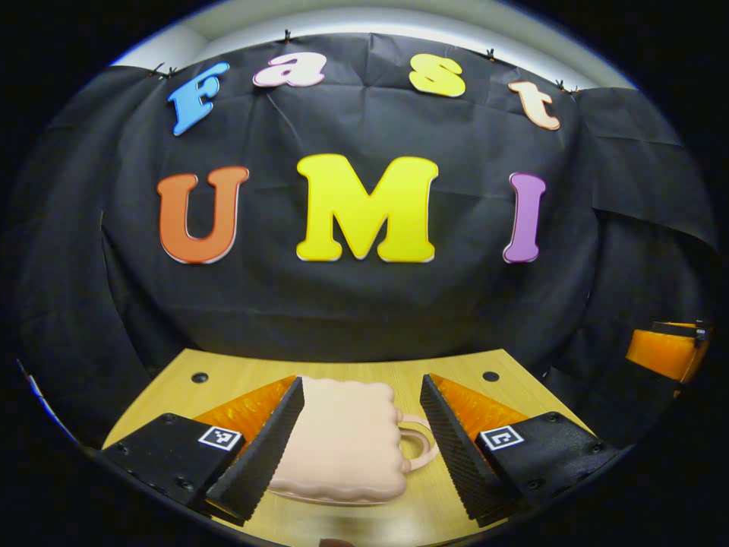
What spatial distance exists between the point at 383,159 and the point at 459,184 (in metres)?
0.232

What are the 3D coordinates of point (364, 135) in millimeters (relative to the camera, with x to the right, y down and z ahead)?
(-3, -427, 558)

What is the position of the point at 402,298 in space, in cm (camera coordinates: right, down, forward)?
(11.2, 8.4, 70.6)

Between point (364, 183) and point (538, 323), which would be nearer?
point (364, 183)

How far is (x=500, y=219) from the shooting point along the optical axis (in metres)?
0.656

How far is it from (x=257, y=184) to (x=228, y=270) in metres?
0.295

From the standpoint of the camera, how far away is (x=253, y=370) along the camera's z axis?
0.594m

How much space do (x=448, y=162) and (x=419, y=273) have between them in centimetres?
38.3

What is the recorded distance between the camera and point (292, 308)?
0.677 m

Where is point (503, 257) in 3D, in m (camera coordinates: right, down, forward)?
(0.455, -0.059, 0.697)

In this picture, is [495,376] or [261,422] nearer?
[261,422]

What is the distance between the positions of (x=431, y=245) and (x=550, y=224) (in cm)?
47.7

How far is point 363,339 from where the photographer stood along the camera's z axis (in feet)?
2.395

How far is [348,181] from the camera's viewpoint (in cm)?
58.6

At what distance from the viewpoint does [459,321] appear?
29.77 inches

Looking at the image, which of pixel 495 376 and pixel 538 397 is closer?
pixel 538 397

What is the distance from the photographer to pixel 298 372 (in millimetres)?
617

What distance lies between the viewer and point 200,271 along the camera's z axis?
2.025ft

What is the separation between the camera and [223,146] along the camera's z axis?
1.743 feet

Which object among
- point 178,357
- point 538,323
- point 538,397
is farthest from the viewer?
point 538,323

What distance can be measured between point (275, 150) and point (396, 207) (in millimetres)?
388

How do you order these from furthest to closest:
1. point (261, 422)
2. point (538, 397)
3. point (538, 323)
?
point (538, 323), point (538, 397), point (261, 422)

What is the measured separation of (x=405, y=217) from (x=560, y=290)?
2.091 ft
